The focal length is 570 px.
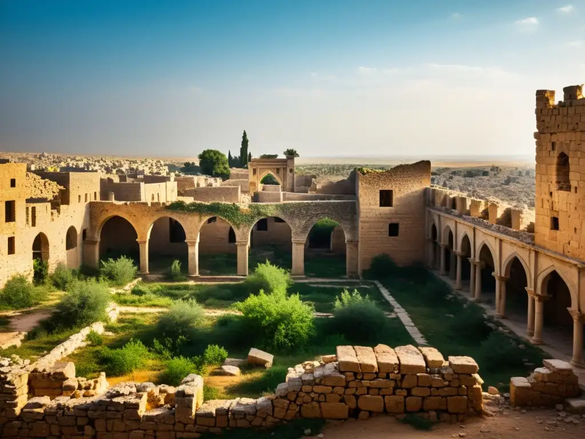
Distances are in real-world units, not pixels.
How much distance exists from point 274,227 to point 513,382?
85.9 feet

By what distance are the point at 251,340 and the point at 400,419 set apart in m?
10.2

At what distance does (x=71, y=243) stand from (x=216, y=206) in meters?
7.63

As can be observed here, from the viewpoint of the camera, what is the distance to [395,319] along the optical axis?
22109 millimetres

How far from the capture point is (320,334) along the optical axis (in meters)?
19.5

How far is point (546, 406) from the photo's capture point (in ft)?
33.5

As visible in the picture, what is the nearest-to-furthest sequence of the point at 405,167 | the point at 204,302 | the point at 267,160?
the point at 204,302
the point at 405,167
the point at 267,160

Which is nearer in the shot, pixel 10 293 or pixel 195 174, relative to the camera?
pixel 10 293

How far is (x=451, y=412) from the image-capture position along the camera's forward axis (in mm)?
9406

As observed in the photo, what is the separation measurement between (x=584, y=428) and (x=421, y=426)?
2.73 m

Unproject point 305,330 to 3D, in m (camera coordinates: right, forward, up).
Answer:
(0.43, 18.47, -3.58)

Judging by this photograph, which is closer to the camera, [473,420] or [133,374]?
[473,420]

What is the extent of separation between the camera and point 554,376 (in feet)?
33.4

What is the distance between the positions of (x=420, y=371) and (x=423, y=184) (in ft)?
72.1

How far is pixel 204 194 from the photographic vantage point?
35.0m

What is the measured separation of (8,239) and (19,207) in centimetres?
146

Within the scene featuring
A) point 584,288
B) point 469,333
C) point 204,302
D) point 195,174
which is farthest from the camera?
point 195,174

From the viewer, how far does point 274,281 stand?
24828 mm

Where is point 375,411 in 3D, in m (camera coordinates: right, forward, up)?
(1.37, 9.44, -3.17)

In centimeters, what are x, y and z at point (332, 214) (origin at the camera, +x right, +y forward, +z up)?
(218, 3091, 26)

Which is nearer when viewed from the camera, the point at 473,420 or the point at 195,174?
the point at 473,420

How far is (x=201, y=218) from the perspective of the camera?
30.2 meters

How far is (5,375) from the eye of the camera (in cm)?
1043
